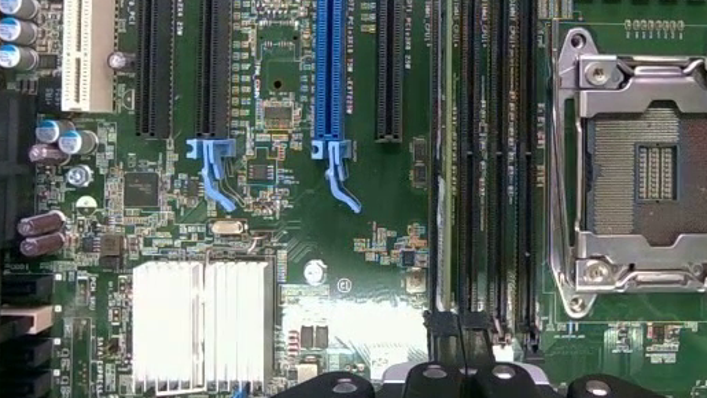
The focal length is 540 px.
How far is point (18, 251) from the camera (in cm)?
18.6
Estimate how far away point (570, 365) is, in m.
0.192
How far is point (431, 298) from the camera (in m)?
0.189
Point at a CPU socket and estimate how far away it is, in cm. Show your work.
Position in the image: (659, 201)
Endpoints: (663, 56), (663, 291)
Size in the image = 291 - 56 = 235 px
True size ≈ 8.3 cm
Depth = focal length · true size / size in the image = 540 · 8.3 / 235 = 19.1 cm
